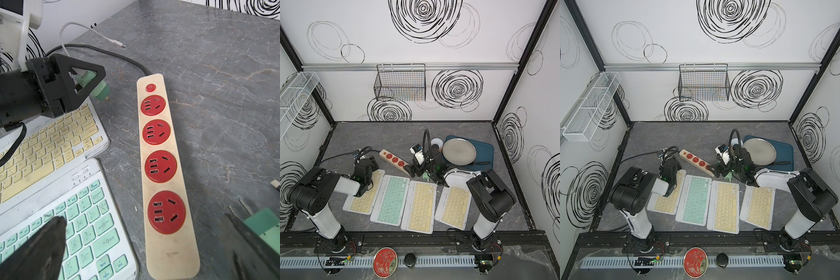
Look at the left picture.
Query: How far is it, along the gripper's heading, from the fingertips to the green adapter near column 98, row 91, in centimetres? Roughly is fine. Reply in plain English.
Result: The green adapter near column 98, row 91 lies ahead of the gripper tips, along the gripper axis, by 21 centimetres.
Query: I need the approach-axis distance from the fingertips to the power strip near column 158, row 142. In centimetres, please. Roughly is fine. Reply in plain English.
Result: The gripper's remaining advance to be level with the power strip near column 158, row 142 is 12 centimetres.
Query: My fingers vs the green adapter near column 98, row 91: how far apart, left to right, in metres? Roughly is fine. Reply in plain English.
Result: The TCP must translate sideways to align with the green adapter near column 98, row 91, by 0.07 metres left.
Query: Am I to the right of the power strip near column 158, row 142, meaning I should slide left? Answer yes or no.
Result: No
